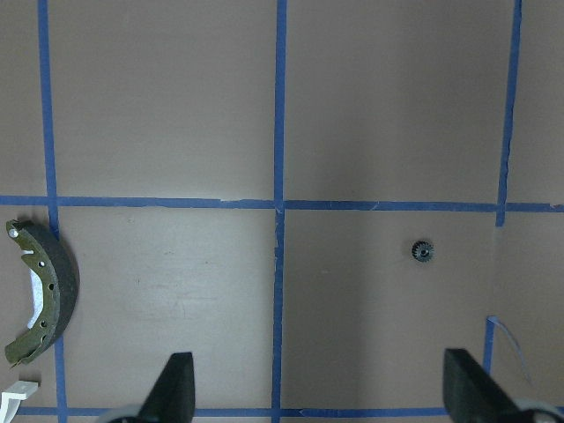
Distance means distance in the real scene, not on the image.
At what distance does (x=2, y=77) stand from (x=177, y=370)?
42.5 cm

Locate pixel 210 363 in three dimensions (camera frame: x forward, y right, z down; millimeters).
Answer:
(458, -83, 169)

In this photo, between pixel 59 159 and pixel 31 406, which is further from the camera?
pixel 31 406

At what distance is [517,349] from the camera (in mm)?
466

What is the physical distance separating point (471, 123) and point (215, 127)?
0.270m

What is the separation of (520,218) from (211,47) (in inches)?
14.85

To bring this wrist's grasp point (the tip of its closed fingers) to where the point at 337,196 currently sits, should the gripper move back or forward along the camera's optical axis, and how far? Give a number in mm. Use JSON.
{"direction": "forward", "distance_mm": 279}

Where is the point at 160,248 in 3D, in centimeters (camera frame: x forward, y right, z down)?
(44.1, -13.3, 3.8)

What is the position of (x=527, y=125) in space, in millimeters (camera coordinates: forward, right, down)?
(436, 260, -94)

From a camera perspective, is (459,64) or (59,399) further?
(59,399)

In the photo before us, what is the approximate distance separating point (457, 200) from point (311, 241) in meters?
0.165

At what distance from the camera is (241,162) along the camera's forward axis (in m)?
0.432

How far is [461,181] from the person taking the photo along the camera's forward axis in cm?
44.1

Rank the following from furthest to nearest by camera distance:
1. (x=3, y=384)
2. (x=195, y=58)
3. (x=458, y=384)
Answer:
1. (x=3, y=384)
2. (x=195, y=58)
3. (x=458, y=384)

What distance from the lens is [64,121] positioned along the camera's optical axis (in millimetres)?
422

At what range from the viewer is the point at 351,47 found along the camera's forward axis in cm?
42.1

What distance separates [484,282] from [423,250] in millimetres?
82

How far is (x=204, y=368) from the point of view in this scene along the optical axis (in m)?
0.459

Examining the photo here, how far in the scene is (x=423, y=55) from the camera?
0.424 metres

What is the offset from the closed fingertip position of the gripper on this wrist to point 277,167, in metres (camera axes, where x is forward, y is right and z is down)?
(0.274, -0.020, -0.106)

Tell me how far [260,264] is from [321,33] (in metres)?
0.251

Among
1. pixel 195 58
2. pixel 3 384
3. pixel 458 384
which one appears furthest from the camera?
pixel 3 384

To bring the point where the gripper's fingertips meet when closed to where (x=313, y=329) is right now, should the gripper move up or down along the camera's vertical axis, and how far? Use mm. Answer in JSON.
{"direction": "down", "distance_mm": 72}

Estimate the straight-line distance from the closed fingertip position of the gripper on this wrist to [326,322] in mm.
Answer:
305

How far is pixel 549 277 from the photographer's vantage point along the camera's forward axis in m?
0.457

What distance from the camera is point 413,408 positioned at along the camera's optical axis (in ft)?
1.547

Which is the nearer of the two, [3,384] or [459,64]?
[459,64]
